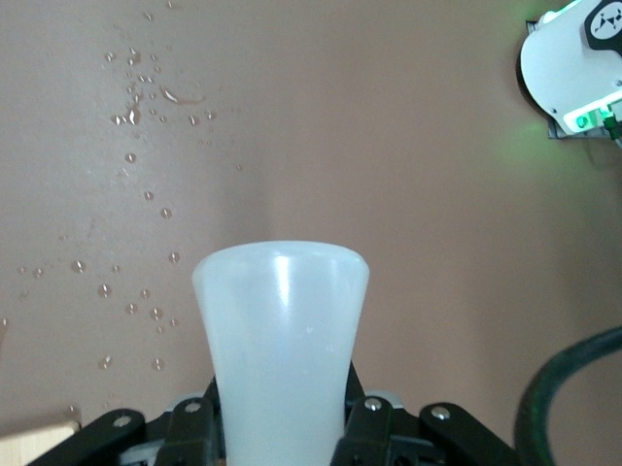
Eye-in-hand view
Input: Which one is farther, camera-wise: the point at (337,304) or the point at (154,158)?
Output: the point at (154,158)
Input: Please report the distance between the lens and the point at (483,141).
Output: approx. 19.9 inches
Input: Is the point at (164,448) at less than 2 inches from the camera? Answer yes or no.
Output: no
Input: Estimate the camera's range to the point at (24,434).
Output: approx. 11.7 inches
Input: the camera and the point at (190,231) more than 7 inches apart? Answer yes or no.
Output: yes
Input: What distance is the point at (430,381) from the camera at?
Output: approx. 17.0 inches
Input: what is distance between the point at (24,434) and the point at (483,141)
Output: approx. 22.9 inches
